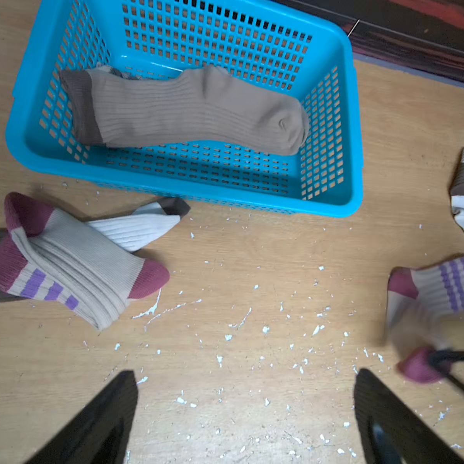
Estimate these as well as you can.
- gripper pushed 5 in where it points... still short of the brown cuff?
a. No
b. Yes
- b
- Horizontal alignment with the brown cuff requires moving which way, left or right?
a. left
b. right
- a
